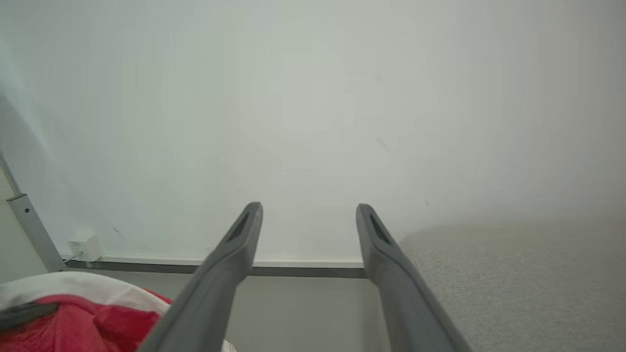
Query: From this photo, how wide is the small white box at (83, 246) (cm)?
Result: 10 cm
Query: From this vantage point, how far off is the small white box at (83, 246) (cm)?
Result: 82 cm
